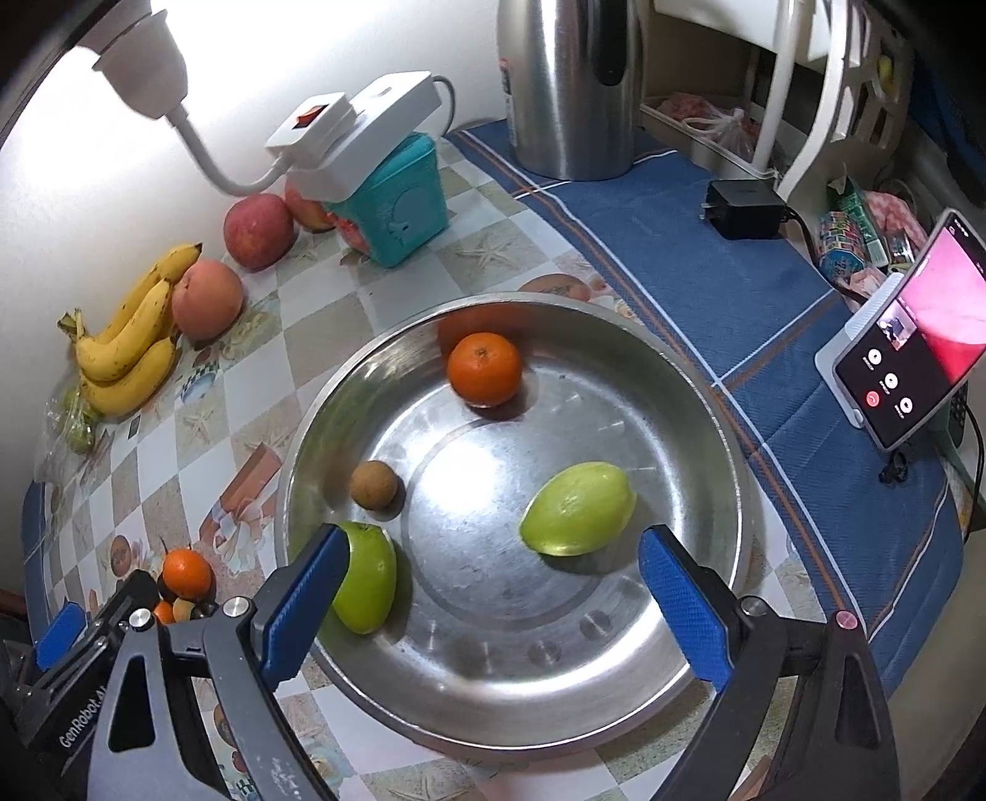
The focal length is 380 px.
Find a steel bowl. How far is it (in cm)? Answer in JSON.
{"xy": [505, 652], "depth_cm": 16.5}
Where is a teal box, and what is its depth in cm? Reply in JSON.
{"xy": [395, 209], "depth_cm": 22.5}
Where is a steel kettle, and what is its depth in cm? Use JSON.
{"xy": [590, 129], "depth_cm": 24.3}
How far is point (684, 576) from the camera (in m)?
0.081
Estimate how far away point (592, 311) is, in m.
0.191
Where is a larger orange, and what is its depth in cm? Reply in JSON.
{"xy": [484, 365], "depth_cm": 18.8}
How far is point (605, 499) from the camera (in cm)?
15.3
